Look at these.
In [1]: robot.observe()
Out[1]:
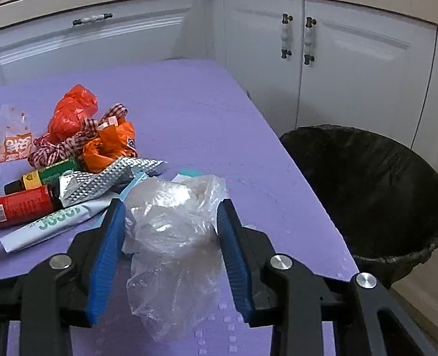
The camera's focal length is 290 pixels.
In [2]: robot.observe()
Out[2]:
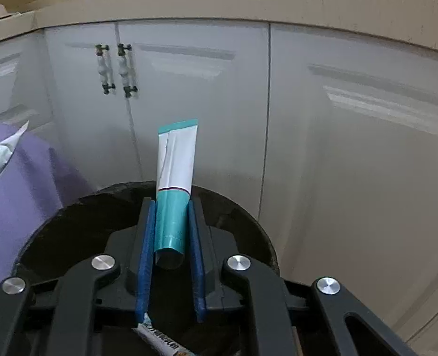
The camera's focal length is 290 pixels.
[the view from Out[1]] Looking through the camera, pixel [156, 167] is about 22.3cm away.
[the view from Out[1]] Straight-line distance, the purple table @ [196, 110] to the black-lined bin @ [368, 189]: 30.6cm.
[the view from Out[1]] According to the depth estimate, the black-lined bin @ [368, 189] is 43.2cm from the camera.
